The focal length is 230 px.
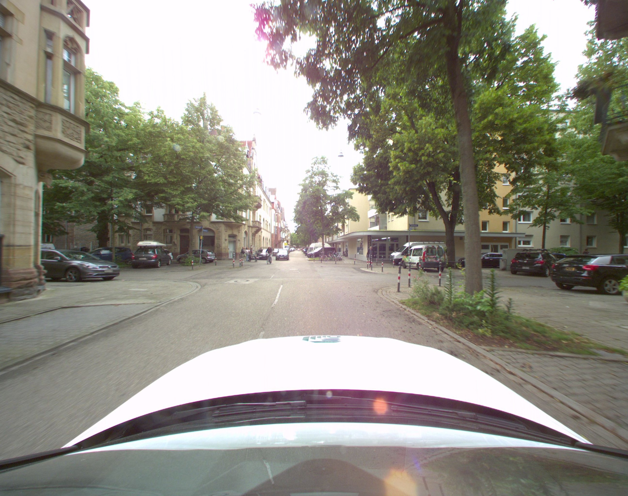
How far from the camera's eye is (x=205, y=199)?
22147 millimetres

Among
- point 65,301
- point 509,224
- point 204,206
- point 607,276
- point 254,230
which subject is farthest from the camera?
point 254,230

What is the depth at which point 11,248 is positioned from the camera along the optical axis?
6.00 meters

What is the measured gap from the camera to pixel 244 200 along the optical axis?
1908 cm

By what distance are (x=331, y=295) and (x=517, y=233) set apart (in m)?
28.4

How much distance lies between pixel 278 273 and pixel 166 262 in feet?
38.0

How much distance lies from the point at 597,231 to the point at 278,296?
1590 inches

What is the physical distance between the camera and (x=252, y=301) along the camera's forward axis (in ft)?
21.8

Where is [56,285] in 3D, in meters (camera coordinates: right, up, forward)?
(-9.94, -1.44, 8.91)

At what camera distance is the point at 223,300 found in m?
6.79

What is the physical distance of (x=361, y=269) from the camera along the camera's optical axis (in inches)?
653

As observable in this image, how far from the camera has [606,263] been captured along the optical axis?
27.9 feet

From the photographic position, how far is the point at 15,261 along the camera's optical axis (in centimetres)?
604

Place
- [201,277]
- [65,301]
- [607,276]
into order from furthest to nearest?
[201,277] > [607,276] > [65,301]

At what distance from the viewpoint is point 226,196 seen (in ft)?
65.9

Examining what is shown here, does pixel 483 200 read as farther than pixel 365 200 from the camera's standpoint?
No

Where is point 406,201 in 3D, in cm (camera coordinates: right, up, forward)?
(580, 292, 1545)

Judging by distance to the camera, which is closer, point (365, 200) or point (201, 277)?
point (201, 277)

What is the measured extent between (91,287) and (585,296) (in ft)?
55.5

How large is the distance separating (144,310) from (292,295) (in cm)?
381

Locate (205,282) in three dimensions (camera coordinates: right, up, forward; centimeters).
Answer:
(-510, -158, 1062)

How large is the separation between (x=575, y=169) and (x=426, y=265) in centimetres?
1105

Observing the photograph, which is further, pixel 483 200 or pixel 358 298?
pixel 483 200
